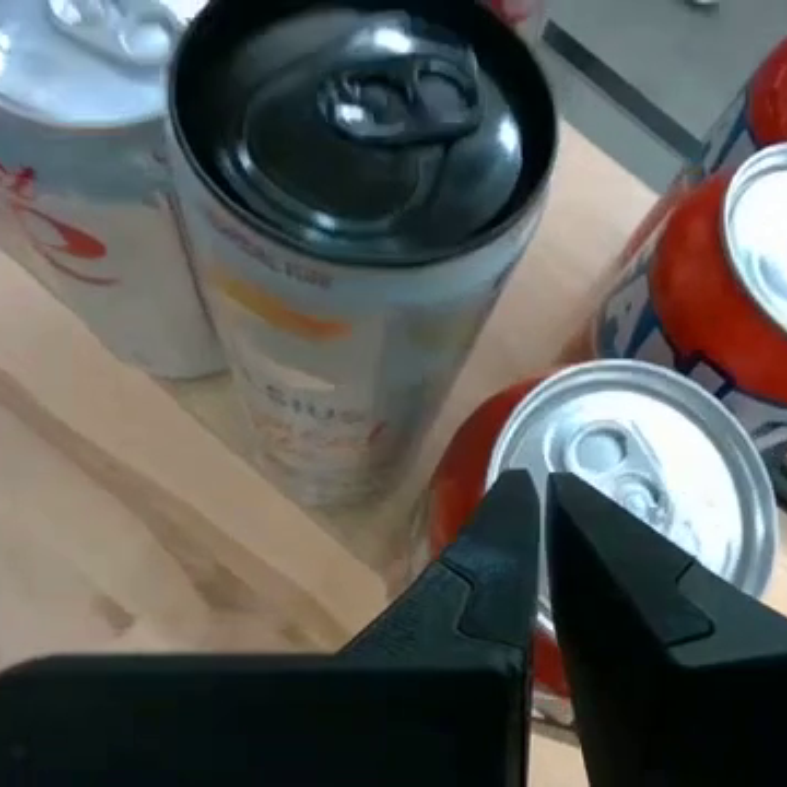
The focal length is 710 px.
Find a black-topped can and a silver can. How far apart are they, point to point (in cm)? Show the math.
Black-topped can: pixel (363, 110), depth ≈ 9.9 cm
Silver can: pixel (47, 123), depth ≈ 12.5 cm
Difference across the image ≈ 6.1 cm
Depth difference = 12.5 − 9.9 = 2.6 cm
Distance = √(difference across the image² + depth difference²) = √(6.1² + 2.6²) = 6.6 cm
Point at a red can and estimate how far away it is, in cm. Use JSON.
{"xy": [777, 298], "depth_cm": 14.9}
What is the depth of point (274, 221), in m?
0.09
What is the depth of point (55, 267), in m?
0.17
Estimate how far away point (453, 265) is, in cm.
9.7
